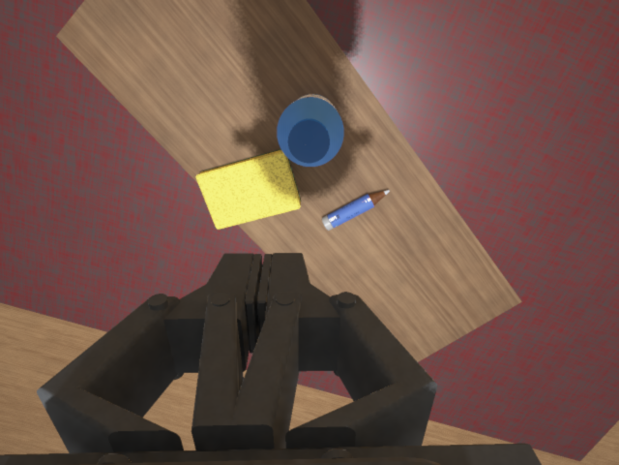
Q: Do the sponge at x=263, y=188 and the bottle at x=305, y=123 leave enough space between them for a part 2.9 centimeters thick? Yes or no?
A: no
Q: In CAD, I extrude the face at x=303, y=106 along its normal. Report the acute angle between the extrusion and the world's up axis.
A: 65 deg
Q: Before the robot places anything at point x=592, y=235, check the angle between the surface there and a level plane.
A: 0 deg
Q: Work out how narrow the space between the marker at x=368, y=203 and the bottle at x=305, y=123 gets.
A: 7.6 centimeters
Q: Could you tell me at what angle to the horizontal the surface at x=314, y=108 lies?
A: 65 deg
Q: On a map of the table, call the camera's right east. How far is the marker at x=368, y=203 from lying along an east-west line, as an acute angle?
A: 30 deg
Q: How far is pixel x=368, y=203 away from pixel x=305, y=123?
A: 18.9 centimeters
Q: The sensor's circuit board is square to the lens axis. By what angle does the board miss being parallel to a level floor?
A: 23 deg
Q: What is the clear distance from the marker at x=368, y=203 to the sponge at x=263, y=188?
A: 3.2 centimeters
